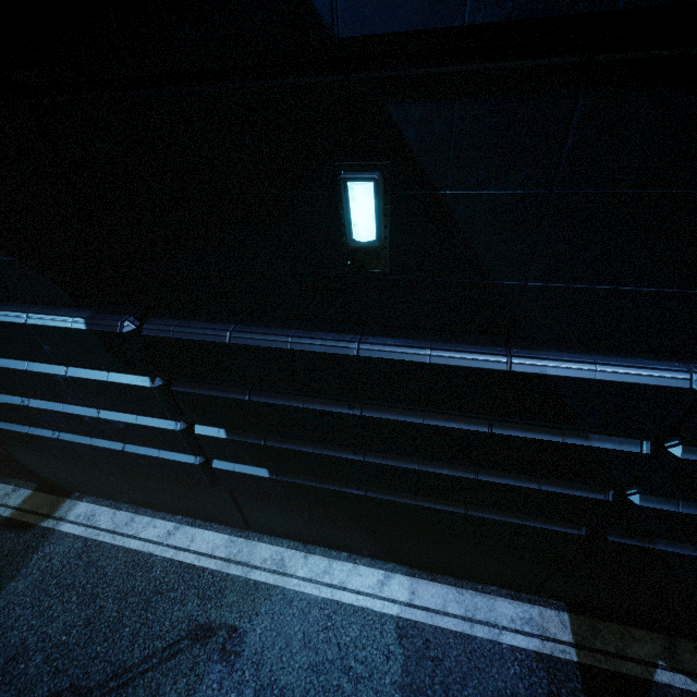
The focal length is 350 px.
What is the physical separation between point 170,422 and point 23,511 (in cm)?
699

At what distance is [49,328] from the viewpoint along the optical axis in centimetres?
459

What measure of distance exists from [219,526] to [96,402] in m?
4.40

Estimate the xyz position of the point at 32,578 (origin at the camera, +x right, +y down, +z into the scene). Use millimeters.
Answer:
(-6876, 5006, 7574)

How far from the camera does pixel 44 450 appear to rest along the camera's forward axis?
23.7ft

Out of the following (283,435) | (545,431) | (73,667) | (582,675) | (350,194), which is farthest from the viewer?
(73,667)

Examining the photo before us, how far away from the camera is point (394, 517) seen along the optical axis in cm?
566

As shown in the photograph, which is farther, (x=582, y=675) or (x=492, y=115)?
(x=582, y=675)

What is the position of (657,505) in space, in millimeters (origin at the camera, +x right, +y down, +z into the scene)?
(3634, 1852, 4102)

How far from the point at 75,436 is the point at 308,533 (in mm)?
4931

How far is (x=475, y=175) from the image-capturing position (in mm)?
2598

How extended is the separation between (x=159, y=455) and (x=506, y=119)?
22.4 feet

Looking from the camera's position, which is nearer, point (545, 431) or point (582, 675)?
point (545, 431)

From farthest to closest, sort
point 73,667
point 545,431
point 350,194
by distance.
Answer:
point 73,667, point 545,431, point 350,194

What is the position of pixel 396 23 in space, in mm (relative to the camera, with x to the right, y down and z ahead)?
(281, -1887, 2023)

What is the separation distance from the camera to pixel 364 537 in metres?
6.86

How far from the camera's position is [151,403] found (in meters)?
5.16

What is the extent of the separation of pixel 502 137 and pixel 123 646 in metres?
9.76

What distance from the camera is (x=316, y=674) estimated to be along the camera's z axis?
20.0 ft

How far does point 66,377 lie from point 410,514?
5649mm

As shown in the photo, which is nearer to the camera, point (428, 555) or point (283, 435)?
point (283, 435)

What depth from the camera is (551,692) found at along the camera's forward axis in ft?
18.8

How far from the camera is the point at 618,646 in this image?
6.12 m
